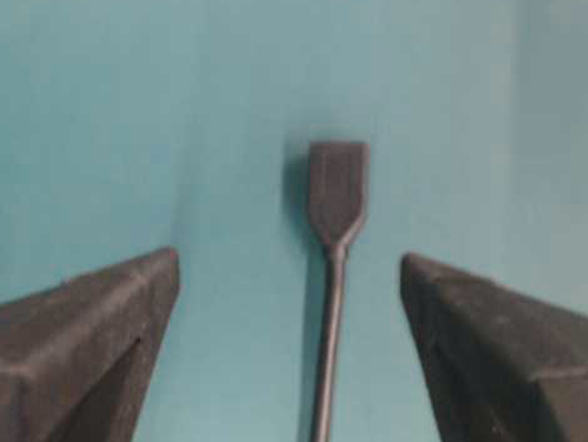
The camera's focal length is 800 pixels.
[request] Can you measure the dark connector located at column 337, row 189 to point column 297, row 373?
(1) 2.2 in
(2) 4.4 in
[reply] (1) 2.2 in
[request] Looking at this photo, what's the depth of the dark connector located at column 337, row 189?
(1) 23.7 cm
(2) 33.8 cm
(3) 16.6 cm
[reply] (1) 23.7 cm
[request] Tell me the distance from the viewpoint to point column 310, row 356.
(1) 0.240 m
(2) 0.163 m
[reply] (1) 0.240 m
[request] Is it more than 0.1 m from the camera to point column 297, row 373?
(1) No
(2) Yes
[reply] (2) Yes
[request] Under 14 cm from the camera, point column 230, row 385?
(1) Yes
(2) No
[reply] (2) No
